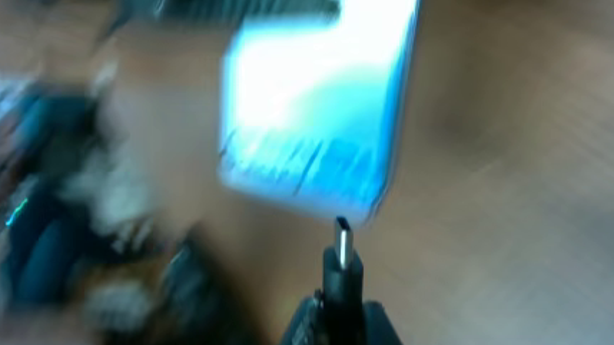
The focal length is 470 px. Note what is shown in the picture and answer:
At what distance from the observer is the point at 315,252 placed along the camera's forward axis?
0.391m

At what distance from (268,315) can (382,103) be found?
344 mm

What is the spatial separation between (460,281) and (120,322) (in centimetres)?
31.4

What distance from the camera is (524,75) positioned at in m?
0.233

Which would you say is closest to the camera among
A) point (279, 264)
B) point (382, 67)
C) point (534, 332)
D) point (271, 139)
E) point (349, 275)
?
point (349, 275)

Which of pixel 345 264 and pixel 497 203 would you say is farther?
pixel 497 203

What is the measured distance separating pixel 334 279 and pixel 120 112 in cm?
75.3

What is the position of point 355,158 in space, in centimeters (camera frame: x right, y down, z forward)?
(1.9, -0.6, 17.8)

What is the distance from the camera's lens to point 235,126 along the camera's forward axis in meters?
0.201

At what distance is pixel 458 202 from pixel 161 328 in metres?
0.337

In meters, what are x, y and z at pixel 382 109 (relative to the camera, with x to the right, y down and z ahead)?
(0.028, -0.023, 0.167)

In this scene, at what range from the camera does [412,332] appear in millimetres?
313

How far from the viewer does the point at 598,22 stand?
20.1 cm

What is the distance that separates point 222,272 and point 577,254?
1.277ft

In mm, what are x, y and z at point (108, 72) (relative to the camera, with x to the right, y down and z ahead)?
(-332, -170, 811)

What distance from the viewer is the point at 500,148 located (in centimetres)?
24.8

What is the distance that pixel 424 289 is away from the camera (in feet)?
0.989

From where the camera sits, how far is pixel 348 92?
0.562ft

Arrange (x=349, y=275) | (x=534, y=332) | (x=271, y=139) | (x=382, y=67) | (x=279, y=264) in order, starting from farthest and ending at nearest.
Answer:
(x=279, y=264)
(x=534, y=332)
(x=271, y=139)
(x=382, y=67)
(x=349, y=275)

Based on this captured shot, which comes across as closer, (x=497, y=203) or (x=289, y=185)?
(x=289, y=185)

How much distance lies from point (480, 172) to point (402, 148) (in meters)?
0.060

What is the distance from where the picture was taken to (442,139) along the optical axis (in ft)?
0.915

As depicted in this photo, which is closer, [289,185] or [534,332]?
[289,185]
